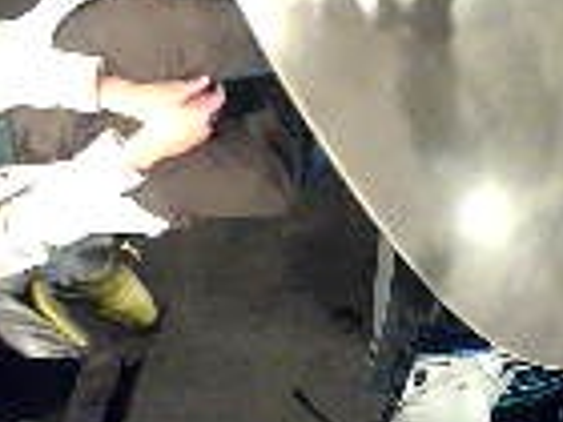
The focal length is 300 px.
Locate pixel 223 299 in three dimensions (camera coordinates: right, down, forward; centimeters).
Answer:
(-24.5, 40.2, 133.0)

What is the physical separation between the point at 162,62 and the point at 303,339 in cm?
129.3

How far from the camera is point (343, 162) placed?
0.550 feet

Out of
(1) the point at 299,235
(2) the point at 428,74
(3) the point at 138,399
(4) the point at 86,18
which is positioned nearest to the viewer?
(2) the point at 428,74

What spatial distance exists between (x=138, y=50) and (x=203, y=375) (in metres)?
1.71

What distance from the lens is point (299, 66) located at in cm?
14.9

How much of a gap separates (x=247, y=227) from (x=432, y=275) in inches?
39.17

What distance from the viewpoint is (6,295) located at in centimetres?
84.3

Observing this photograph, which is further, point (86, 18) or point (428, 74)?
point (86, 18)

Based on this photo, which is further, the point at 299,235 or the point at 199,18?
the point at 299,235

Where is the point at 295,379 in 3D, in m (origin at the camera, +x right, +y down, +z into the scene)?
(0.106, 0.844, 1.463)

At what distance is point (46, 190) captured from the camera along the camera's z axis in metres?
0.35

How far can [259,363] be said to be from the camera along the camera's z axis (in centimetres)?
145.9

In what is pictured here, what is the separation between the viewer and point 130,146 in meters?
0.37

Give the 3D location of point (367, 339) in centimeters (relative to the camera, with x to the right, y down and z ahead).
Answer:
(39.4, 56.3, 132.0)

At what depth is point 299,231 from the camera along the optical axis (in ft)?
3.75

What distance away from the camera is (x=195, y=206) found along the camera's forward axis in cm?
44.1

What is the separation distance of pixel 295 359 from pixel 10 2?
7.407ft

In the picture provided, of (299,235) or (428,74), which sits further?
(299,235)

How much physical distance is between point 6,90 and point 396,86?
1.575 feet

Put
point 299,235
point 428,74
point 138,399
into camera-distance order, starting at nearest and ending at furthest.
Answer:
point 428,74, point 299,235, point 138,399

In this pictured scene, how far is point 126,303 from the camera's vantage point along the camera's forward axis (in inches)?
50.39

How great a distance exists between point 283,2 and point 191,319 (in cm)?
149.8
